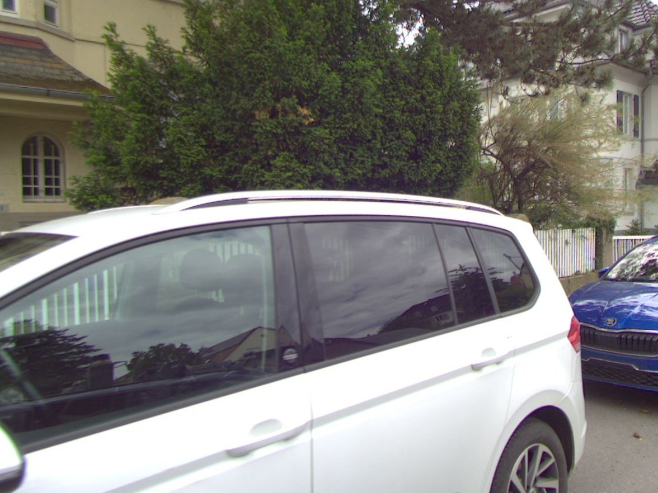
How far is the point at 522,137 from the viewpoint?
10.1 metres

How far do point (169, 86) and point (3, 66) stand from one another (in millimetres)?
3979

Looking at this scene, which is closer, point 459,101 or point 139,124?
point 139,124

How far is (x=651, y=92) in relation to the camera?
923 inches

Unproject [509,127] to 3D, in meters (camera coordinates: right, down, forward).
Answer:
(3.36, -2.13, 9.99)

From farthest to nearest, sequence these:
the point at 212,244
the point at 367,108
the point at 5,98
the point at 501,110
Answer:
the point at 501,110 > the point at 5,98 > the point at 367,108 > the point at 212,244

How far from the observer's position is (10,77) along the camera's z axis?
28.2ft

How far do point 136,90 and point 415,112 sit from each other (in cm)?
310

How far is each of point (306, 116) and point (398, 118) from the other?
1.23m

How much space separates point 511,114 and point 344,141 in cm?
465

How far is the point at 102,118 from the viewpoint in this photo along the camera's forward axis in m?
6.46

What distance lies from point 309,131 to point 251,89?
0.70 m

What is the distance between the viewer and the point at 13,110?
8.70m

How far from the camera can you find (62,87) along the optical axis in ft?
29.0

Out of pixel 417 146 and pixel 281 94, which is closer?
pixel 281 94

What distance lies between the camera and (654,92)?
2333 centimetres

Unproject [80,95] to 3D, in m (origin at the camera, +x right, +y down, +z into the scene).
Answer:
(-3.80, -2.25, 8.85)

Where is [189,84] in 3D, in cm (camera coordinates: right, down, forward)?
(-151, -172, 617)

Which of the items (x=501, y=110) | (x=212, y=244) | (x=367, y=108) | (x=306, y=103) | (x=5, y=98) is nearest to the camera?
(x=212, y=244)

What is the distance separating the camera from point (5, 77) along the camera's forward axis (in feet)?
28.1

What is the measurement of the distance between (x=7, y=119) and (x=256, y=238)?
927cm

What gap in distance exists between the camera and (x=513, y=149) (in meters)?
9.75

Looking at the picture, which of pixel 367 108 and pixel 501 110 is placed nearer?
pixel 367 108
